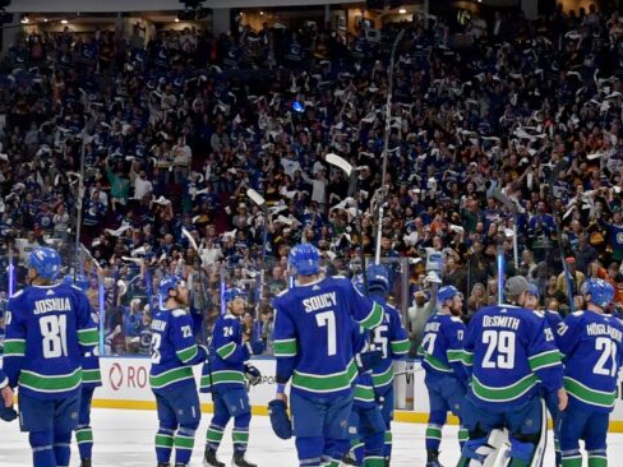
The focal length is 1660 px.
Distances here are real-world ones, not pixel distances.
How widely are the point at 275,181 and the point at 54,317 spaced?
2255 cm

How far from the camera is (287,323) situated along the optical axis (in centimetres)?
1090

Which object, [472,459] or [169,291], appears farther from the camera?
[169,291]

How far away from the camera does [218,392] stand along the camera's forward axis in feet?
50.9

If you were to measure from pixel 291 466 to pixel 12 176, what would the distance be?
22.4 meters

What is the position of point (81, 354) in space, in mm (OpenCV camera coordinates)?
(-1566, 820, 11313)

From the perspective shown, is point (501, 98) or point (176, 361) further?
point (501, 98)

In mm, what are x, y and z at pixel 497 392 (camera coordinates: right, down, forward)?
(1353, 1157, 12048)

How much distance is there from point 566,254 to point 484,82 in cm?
1324

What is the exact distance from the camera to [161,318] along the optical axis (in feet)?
49.2

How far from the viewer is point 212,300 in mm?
23762

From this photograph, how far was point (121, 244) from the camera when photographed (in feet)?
106

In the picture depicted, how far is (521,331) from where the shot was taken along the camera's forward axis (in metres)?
12.1

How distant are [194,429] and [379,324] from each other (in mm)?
2433

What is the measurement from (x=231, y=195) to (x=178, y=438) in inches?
802

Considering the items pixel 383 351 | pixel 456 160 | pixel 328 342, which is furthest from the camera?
pixel 456 160

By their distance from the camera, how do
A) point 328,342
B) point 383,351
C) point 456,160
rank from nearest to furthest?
point 328,342, point 383,351, point 456,160

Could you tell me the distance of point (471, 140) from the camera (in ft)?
106

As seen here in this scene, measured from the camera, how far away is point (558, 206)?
90.5 ft

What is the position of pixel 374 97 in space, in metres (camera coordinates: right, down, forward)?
(1.37, -2.95, 35.90)

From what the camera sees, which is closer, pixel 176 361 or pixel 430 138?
pixel 176 361

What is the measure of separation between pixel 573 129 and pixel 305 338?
800 inches

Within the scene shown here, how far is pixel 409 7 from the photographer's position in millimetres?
44539
